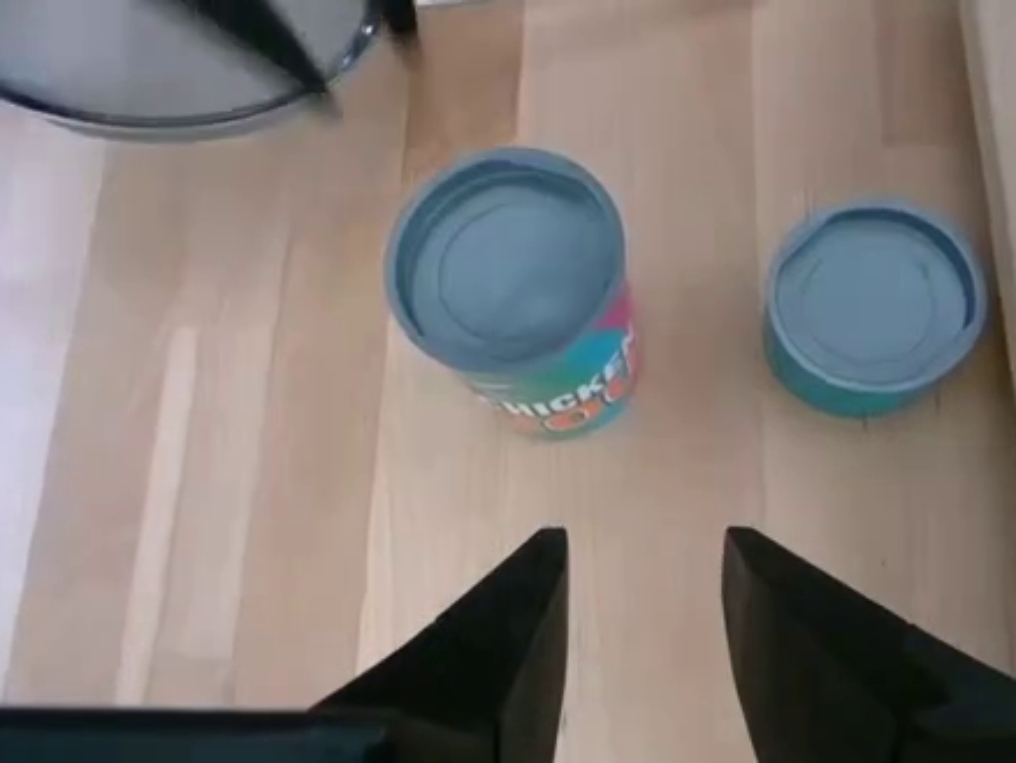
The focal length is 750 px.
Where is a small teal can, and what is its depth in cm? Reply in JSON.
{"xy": [877, 291], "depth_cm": 23.7}
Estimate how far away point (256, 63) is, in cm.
27.2
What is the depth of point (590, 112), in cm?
29.6
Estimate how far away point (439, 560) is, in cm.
26.4
